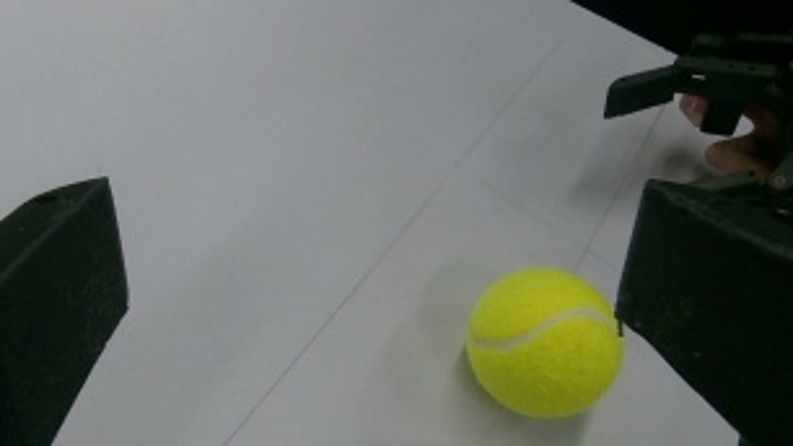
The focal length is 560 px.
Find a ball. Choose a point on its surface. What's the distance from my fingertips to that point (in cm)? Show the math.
Where the fingertips would meet: at (361, 229), depth: about 10.8 cm
Ball: at (545, 340), depth: about 22.6 cm
Ahead = object depth - fingertip depth = 22.6 - 10.8 = 11.8 cm
Right of the fingertips: about 8.0 cm
Down from the fingertips: about 4.0 cm
Distance = sqrt(ahead^2 + right^2 + down^2) = sqrt(11.8^2 + 8.0^2 + 4.0^2) = 14.8 cm
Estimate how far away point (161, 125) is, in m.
0.326
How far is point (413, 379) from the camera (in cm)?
27.0
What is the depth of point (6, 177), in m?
0.286
